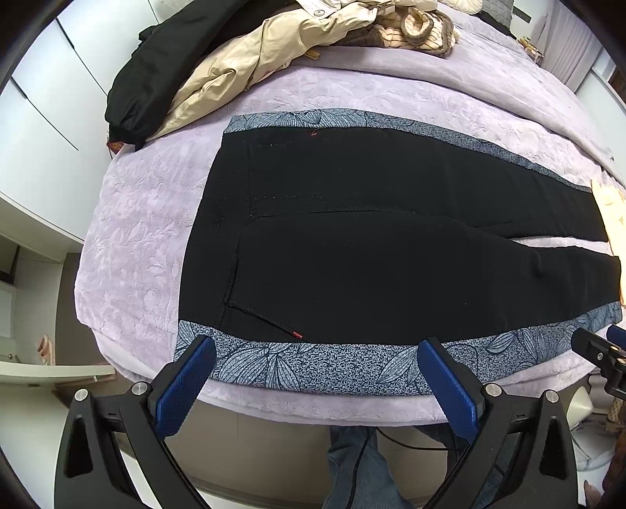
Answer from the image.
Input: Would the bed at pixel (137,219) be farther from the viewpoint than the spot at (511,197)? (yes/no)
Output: Yes
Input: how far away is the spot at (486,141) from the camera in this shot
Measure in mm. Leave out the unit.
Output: 290
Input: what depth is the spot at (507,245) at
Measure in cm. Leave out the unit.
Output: 21
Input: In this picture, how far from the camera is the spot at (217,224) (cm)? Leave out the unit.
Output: 26
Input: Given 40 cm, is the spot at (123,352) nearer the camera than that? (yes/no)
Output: Yes
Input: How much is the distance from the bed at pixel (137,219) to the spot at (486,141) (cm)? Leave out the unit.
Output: 58
